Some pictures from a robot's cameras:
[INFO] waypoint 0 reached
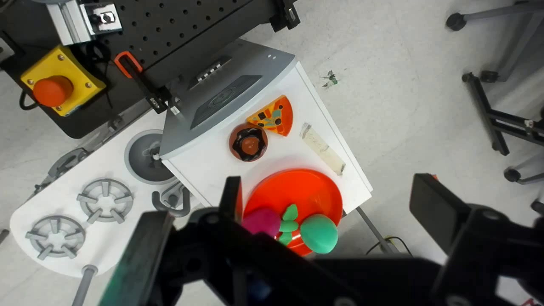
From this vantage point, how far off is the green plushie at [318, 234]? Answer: Roughly 532 millimeters.
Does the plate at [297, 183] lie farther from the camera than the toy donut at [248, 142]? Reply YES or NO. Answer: YES.
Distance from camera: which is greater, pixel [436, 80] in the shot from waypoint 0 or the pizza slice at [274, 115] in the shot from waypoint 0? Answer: Pixel [436, 80] in the shot from waypoint 0.
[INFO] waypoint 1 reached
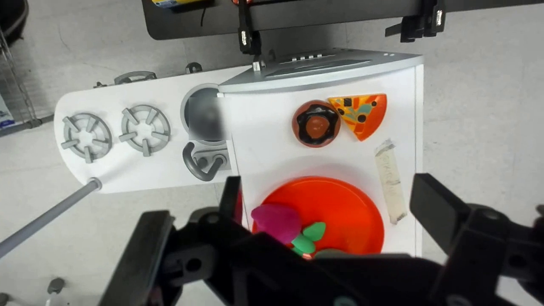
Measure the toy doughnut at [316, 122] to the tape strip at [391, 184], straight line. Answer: Roughly 140 millimeters.
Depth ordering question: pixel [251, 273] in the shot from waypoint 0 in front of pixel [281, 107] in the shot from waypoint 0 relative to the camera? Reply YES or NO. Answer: YES.
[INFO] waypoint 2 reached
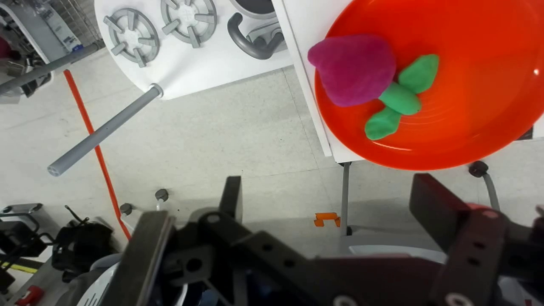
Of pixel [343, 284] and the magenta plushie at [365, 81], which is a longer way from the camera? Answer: The magenta plushie at [365, 81].
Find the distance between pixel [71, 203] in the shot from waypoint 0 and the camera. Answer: Roughly 834 millimeters.
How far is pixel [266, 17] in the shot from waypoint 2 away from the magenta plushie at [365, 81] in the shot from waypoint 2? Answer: Roughly 472 millimeters.
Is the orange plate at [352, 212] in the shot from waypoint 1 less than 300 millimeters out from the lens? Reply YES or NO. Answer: NO.
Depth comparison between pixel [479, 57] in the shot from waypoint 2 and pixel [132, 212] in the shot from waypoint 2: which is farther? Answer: Pixel [132, 212] in the shot from waypoint 2.
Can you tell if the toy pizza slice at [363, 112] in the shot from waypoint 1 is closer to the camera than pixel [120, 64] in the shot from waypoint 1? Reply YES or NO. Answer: YES.
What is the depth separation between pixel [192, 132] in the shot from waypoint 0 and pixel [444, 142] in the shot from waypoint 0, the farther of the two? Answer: Roughly 1189 millimeters.
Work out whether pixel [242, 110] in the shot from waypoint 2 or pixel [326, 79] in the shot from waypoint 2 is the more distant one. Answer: Pixel [242, 110] in the shot from waypoint 2.
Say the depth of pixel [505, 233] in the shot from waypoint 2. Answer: Roughly 107 millimeters.
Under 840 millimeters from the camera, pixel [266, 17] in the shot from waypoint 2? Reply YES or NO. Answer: YES.
